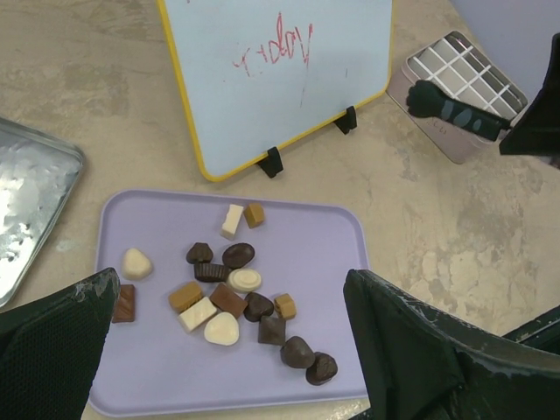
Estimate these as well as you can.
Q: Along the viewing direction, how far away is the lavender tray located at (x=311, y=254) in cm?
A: 45.0 cm
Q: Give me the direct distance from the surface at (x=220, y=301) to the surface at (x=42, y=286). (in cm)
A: 16.8 cm
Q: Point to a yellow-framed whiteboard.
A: (x=276, y=79)
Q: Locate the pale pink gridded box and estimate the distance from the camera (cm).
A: (x=460, y=73), 62.4 cm
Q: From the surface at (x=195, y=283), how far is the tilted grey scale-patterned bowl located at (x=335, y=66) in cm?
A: Not in frame
